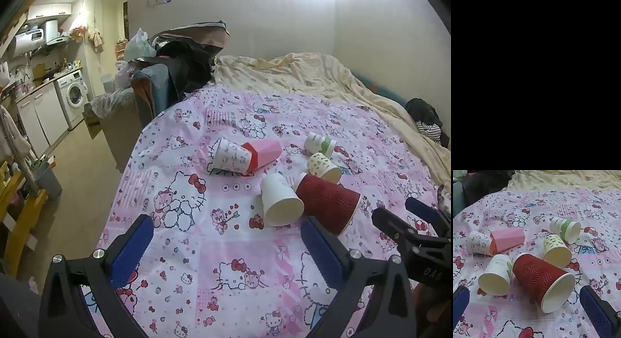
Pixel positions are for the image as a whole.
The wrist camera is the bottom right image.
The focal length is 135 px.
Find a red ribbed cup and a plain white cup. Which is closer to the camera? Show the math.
Red ribbed cup: pixel (541, 280), depth ~ 22.3 cm
Plain white cup: pixel (497, 275), depth ~ 25.4 cm
Compare the depths: 22.3 < 25.4
Closer: red ribbed cup
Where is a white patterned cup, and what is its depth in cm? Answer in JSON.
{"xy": [478, 242], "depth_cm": 37.0}
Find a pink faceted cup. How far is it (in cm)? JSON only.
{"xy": [508, 239], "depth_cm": 39.3}
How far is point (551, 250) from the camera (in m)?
0.30
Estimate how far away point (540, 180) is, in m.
1.08
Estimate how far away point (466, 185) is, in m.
0.65
